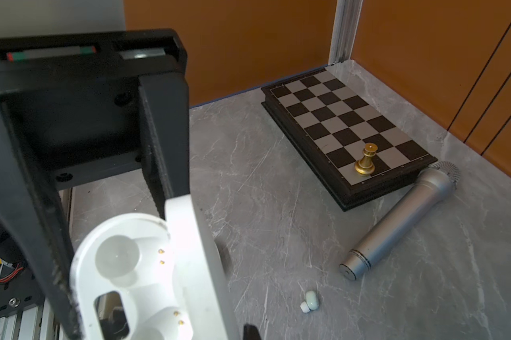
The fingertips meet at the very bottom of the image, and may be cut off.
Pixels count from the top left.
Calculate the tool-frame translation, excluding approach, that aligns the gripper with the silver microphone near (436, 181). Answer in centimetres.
right: 30 centimetres and down: 8 centimetres
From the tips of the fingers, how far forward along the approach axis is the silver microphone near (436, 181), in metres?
approximately 0.28 metres
